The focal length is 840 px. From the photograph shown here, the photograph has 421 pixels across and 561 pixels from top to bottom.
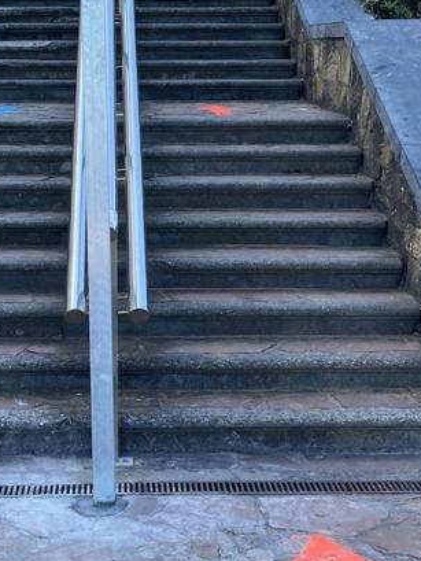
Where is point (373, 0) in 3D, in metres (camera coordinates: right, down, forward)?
(1.22, -2.10, 6.31)

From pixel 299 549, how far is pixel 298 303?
1.61 meters

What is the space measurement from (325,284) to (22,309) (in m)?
1.70

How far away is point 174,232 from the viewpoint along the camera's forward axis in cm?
500

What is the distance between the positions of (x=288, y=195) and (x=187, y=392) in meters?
1.67

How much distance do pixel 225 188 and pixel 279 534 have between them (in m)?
2.48

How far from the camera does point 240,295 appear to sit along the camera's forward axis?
4680mm

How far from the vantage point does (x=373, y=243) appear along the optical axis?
509 centimetres

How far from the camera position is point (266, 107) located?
6337mm

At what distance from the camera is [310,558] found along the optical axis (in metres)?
3.16

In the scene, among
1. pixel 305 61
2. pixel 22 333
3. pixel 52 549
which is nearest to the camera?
pixel 52 549

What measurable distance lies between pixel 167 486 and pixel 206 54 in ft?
14.8

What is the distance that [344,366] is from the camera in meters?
4.25

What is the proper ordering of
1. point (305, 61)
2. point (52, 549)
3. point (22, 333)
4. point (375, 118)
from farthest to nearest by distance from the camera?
point (305, 61), point (375, 118), point (22, 333), point (52, 549)

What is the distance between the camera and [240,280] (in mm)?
4804

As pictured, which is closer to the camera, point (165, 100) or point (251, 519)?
point (251, 519)

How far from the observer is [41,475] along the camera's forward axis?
365cm

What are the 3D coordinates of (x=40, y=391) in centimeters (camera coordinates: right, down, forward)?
(-84, 54, 413)

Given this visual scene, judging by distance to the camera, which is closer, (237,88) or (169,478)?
(169,478)

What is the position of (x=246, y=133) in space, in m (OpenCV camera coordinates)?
(0.25, -1.03, 5.85)

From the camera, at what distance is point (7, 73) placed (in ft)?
21.9

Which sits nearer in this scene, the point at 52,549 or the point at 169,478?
the point at 52,549

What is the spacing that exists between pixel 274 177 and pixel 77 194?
2007mm
